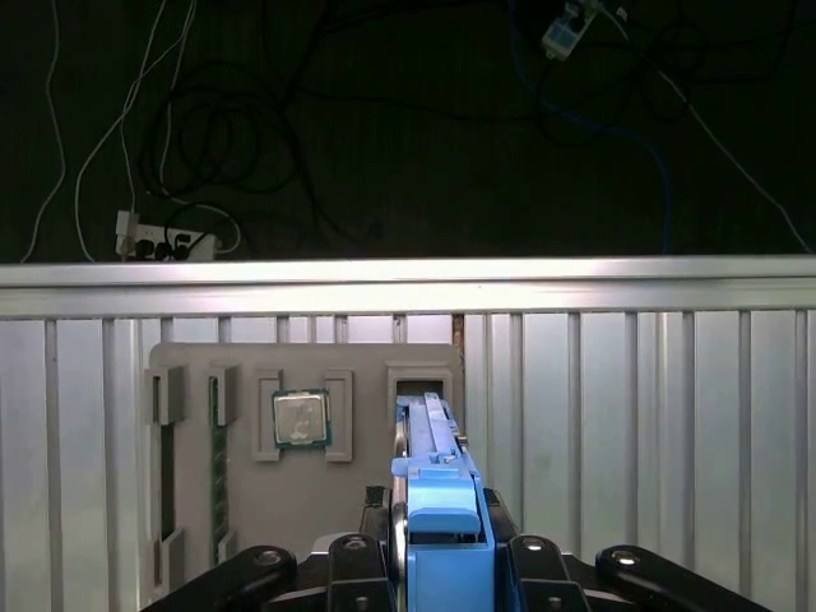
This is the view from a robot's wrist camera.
[request] the processor chip @ (301, 411), width
[reply] 35 mm
